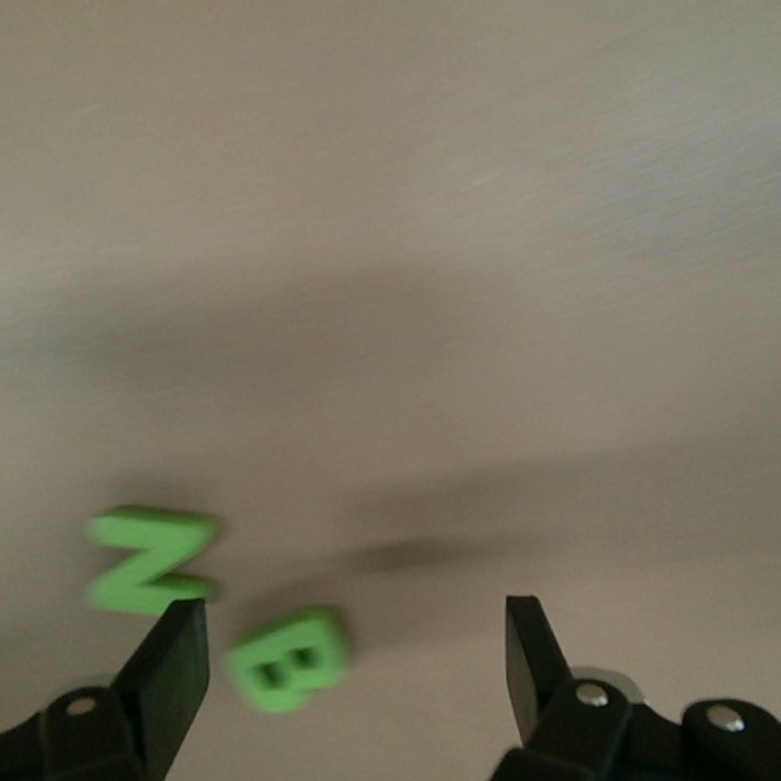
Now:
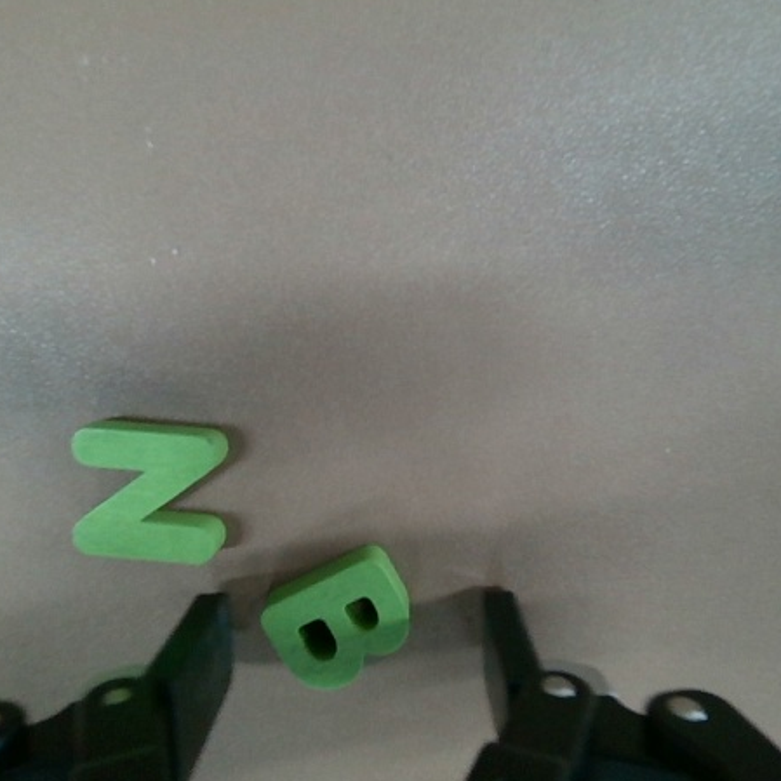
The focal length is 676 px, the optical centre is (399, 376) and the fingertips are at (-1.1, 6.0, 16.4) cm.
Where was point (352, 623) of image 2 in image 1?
[302, 665]
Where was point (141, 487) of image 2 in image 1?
[142, 560]
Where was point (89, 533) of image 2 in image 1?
[98, 592]
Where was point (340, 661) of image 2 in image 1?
[291, 692]
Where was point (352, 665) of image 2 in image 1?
[301, 695]
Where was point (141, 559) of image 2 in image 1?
[139, 612]
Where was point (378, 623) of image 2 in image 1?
[321, 665]
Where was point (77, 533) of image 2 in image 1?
[88, 591]
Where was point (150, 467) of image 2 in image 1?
[150, 545]
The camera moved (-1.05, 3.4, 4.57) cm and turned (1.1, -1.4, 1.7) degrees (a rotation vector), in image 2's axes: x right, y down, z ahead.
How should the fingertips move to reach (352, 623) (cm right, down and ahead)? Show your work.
Same point in image 1: (302, 665)
Lens distortion: small
With the camera's turn undone = (302, 665) rotated by (-1.1, 1.4, -1.7) degrees = (327, 682)
Disparity in y = 682 - 623 = 59 px
Pixels from centre = 682 - 376 = 306 px
Depth = (focal length × move down - pixels from centre × move ahead) / disparity = (676 × 3.4 - 306 × 4.57) / 59 = (2298.4 - 1398.42) / 59 = 899.98 / 59 = 15.3 cm
Right of the camera = (x - centre x) × depth / focal length = (352 - 399) × 15.3 / 676 = -1.1 cm
Down from the camera = (y - centre y) × depth / focal length = (623 - 376) × 15.3 / 676 = 5.6 cm
Offset = (right, down, depth) - fingertips = (-1.1, 5.6, 15.3) - (-1.1, 6.0, 16.4) = (0.0, -0.4, -1.1) cm
Would the fingertips close on that exact spot? yes
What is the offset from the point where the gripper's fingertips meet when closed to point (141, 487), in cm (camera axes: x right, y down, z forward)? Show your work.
Same point in image 1: (142, 560)
Lens distortion: small
With the camera's turn undone = (142, 560) rotated by (-1.1, 1.4, -1.7) degrees = (165, 580)
Disparity in y = 580 - 487 = 93 px
Pixels from centre = 580 - 376 = 204 px
Depth = (focal length × move down - pixels from centre × move ahead) / disparity = (676 × 3.4 - 204 × 4.57) / 93 = (2298.4 - 932.28) / 93 = 1366.12 / 93 = 14.7 cm
Right of the camera = (x - centre x) × depth / focal length = (141 - 399) × 14.7 / 676 = -5.6 cm
Down from the camera = (y - centre y) × depth / focal length = (487 - 376) × 14.7 / 676 = 2.4 cm
Offset = (right, down, depth) - fingertips = (-5.6, 2.4, 14.7) - (-1.1, 6.0, 16.4) = (-4.5, -3.6, -1.7) cm
Would the fingertips close on that exact spot? no
